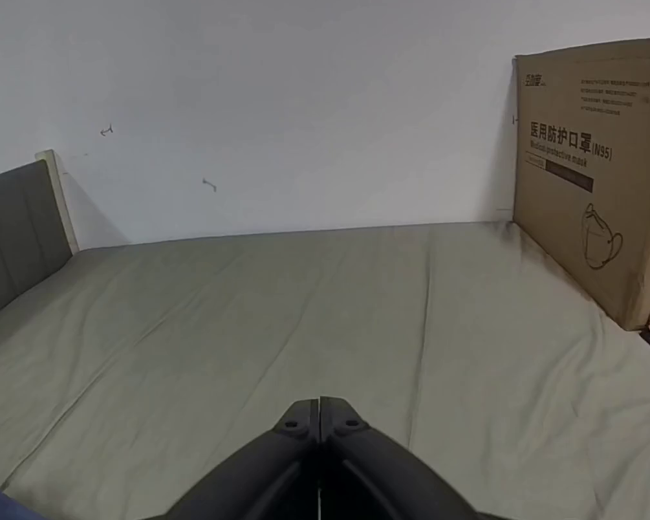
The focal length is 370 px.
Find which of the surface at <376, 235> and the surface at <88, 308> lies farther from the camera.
The surface at <376, 235>.
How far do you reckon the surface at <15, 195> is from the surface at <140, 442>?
94.3cm.
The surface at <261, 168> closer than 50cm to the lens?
No.
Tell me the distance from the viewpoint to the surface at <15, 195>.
85.0cm.
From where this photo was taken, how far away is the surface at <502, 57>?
86.4cm.
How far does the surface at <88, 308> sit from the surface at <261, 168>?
61.0cm.
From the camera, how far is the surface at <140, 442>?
40.0cm.
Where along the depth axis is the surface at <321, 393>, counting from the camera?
47.7cm.
